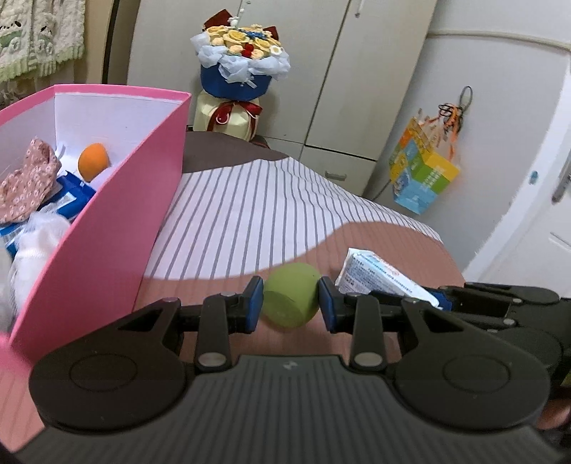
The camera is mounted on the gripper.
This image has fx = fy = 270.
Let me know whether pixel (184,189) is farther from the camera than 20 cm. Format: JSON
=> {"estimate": true}
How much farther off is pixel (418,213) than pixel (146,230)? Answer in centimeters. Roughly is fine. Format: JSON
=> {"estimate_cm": 56}
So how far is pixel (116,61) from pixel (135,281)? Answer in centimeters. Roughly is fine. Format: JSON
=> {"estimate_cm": 113}
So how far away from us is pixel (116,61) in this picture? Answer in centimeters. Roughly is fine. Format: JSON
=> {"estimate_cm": 80}
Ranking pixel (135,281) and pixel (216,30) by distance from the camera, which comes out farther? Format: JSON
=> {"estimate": "pixel (216,30)"}
